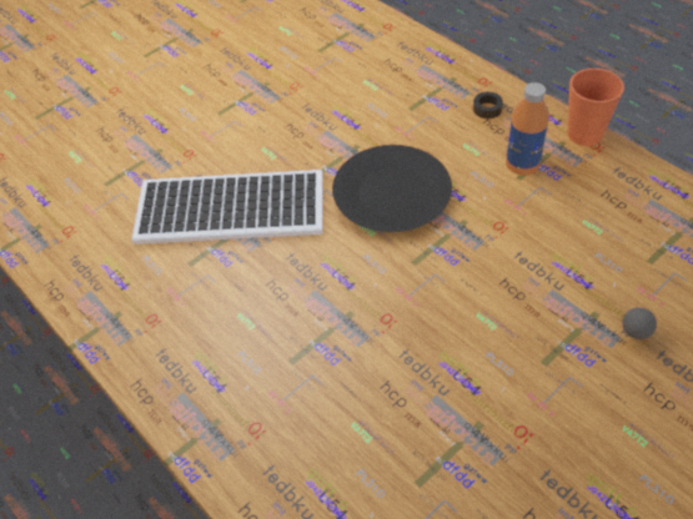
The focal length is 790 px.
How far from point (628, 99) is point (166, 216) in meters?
1.930

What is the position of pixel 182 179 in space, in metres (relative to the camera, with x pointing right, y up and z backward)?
(-0.273, 0.134, -1.312)

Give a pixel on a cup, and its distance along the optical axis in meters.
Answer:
(589, 112), 1.257 meters

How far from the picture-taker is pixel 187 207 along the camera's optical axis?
50.05 inches

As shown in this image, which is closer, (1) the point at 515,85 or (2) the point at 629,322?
(2) the point at 629,322

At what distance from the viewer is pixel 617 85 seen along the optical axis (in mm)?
1271

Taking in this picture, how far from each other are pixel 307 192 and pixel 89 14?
2.389ft

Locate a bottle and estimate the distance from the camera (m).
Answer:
(527, 131), 1.217 m

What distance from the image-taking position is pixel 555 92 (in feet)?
8.889

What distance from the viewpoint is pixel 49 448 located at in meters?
1.997

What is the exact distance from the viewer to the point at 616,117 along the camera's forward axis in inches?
103.05

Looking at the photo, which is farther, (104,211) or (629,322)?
(104,211)

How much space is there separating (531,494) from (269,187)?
2.035 feet

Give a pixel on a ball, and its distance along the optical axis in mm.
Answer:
[639, 323], 1062 mm

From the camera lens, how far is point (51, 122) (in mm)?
1439

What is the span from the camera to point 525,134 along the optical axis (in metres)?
1.223

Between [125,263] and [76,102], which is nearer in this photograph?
[125,263]

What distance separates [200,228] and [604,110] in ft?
2.172

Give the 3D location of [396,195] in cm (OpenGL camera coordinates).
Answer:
(8.0, 10.4, -127.6)

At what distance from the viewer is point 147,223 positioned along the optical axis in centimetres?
125.2
